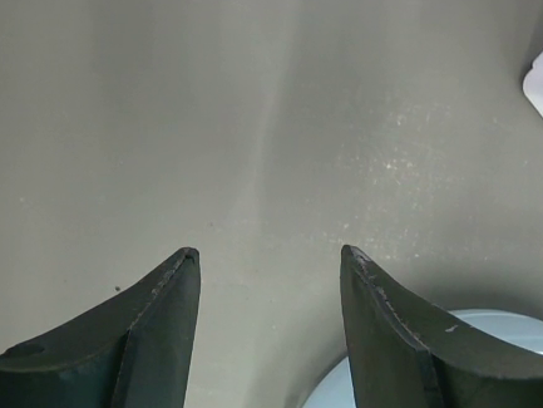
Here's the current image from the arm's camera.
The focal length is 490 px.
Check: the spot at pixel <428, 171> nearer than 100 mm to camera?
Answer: No
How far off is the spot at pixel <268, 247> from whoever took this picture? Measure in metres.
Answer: 0.217 m
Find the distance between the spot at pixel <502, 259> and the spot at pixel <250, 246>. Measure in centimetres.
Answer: 11.9 cm
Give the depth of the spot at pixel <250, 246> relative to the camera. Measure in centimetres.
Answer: 21.5 cm
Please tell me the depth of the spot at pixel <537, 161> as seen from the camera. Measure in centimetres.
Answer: 21.6 cm
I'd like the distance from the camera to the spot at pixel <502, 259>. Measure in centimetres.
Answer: 23.2 cm
